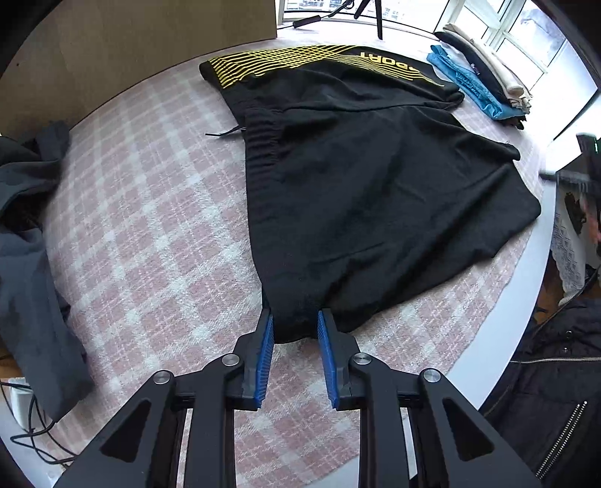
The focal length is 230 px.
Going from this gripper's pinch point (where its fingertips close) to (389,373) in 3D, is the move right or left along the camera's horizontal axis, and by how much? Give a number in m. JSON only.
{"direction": "right", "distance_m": 0.032}

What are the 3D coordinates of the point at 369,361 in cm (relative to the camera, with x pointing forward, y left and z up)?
(7.3, -2.6, -3.9)

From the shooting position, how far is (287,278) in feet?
0.439

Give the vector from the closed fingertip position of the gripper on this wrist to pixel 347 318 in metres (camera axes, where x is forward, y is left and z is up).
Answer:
(0.007, -0.031, -0.007)

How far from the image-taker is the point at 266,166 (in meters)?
0.168

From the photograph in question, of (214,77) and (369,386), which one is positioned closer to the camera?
(369,386)

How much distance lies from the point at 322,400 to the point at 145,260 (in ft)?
0.524

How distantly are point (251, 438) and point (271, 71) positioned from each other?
35.1 cm

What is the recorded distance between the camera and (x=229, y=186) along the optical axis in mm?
170

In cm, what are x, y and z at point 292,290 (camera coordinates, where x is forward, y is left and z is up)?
(12.9, 0.3, -2.2)

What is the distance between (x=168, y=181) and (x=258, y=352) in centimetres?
16.1

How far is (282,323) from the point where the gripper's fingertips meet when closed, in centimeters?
1.6

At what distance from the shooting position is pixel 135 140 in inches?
7.04

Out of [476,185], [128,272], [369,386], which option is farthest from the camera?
[476,185]

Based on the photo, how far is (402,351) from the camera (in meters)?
0.145

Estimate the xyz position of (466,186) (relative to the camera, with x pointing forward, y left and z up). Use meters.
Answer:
(0.193, -0.184, 0.072)

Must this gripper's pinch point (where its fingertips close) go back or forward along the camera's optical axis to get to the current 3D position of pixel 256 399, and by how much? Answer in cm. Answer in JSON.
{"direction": "back", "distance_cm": 7.0}

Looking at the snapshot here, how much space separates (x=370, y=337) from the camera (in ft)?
0.481

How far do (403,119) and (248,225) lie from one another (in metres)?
0.208

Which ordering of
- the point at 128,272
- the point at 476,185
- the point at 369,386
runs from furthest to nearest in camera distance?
the point at 476,185 > the point at 128,272 > the point at 369,386

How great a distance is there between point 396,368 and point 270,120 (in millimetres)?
226

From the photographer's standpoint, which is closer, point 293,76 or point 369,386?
point 369,386

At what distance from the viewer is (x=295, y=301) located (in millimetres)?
124

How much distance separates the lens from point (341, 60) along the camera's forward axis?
0.246 meters

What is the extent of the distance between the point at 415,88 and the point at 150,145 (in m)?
0.371

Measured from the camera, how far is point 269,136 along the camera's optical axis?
0.175 meters

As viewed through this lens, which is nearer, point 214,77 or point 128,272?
point 128,272
